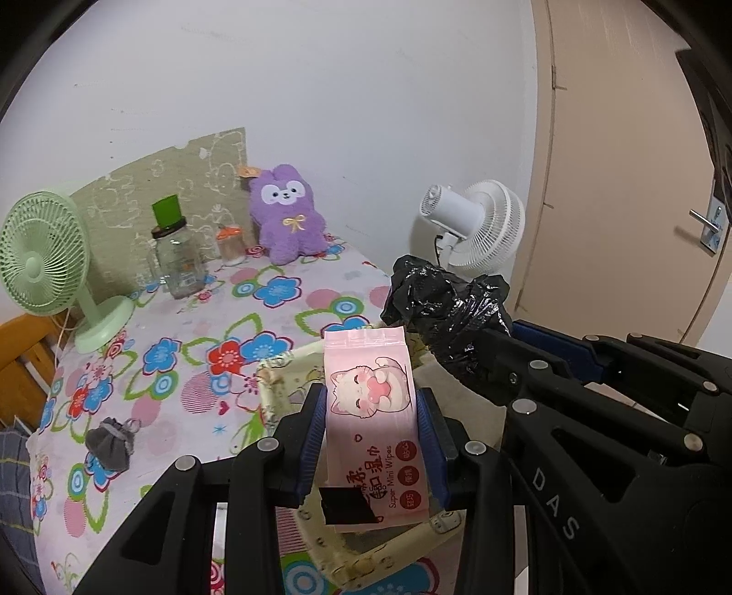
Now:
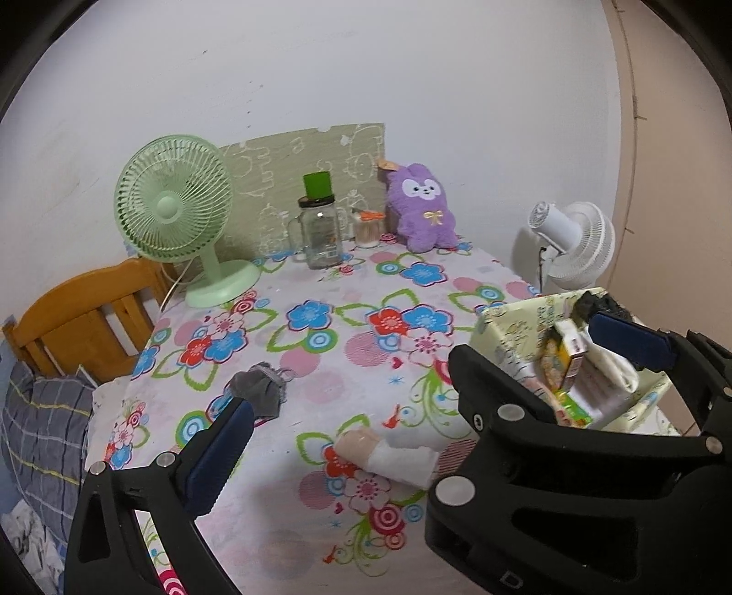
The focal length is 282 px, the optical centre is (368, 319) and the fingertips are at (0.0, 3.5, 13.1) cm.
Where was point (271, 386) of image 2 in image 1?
[115, 441]
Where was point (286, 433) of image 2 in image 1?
[133, 485]
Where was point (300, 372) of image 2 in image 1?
[144, 421]
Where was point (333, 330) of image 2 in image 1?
[176, 372]
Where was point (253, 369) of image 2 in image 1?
[100, 426]
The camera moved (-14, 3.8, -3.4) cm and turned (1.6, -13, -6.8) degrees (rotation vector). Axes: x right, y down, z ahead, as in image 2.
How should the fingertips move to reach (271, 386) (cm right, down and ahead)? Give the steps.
Same point in image 1: (115, 441)
Lens distortion: too large to triangulate
Estimated depth ≈ 28.2 cm
Right of the camera ≈ -10.3 cm
Down from the camera ≈ 7.0 cm
Offset = (right, down, depth) - fingertips = (-10.3, 7.0, 28.2) - (0.0, 3.5, 13.1) = (-10.3, 3.5, 15.1) cm
Is that point where the fingertips would close? no
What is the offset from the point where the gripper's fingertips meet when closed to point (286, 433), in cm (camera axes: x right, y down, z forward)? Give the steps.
Same point in image 1: (133, 485)
Lens distortion: too large to triangulate
Estimated depth ≈ 26.3 cm
Right of the camera ≈ -8.5 cm
Down from the camera ≈ 11.6 cm
Offset = (right, down, depth) - fingertips = (-8.5, 11.6, 26.3) - (0.0, 3.5, 13.1) = (-8.5, 8.1, 13.2) cm
Is that point where the fingertips would close? no
